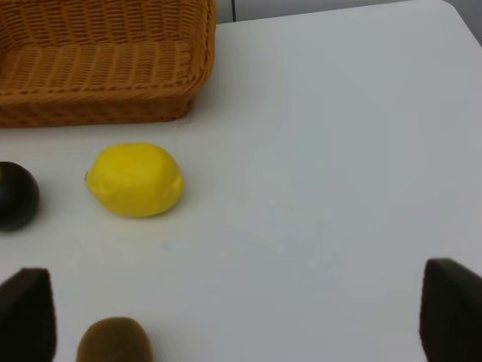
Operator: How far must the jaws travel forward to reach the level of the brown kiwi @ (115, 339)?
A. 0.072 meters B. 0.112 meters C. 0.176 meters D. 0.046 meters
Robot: C
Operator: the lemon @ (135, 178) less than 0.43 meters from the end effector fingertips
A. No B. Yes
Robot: B
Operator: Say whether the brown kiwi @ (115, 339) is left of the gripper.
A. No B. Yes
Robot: B
